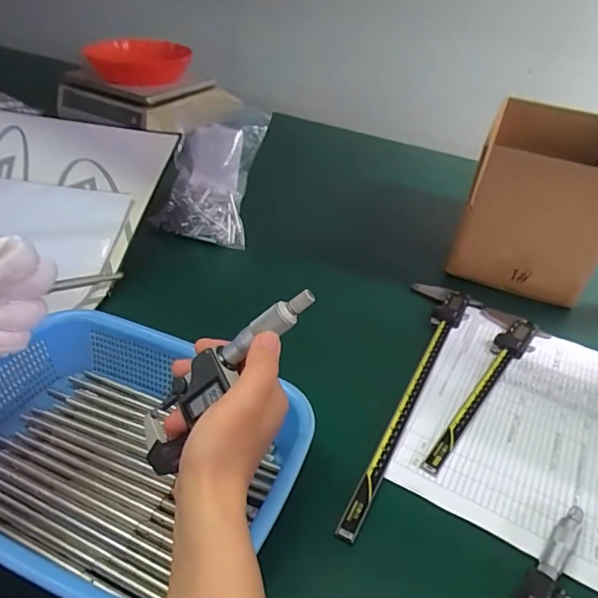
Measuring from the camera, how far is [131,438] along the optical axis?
407 millimetres

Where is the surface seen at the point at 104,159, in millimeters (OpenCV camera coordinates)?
(-259, -186, 645)

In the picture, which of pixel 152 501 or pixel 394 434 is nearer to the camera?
pixel 152 501

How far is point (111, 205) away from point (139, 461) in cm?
35.7

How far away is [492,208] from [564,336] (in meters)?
0.18

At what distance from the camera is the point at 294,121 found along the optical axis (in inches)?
43.05

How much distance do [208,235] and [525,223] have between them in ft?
1.40

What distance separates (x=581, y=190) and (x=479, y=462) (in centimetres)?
35.3

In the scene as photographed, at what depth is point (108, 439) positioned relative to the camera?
0.40m

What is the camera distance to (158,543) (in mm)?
338

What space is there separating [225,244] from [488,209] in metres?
0.36

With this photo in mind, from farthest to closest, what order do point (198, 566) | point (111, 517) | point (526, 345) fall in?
point (526, 345) > point (111, 517) > point (198, 566)

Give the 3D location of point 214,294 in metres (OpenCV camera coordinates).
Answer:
(-0.121, -0.007, 0.690)

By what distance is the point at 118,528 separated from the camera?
0.34 meters

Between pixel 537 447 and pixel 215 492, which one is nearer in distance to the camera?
pixel 215 492

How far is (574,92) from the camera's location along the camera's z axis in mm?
1466

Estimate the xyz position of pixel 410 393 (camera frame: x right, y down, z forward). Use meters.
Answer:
(0.117, 0.099, 0.507)

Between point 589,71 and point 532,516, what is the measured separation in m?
1.47

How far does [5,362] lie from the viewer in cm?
41.4

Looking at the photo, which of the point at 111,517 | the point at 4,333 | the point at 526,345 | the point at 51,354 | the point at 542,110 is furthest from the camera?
the point at 542,110

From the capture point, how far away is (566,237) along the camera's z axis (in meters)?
0.61

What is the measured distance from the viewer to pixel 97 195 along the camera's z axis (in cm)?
62.3

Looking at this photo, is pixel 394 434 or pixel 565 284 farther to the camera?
pixel 565 284
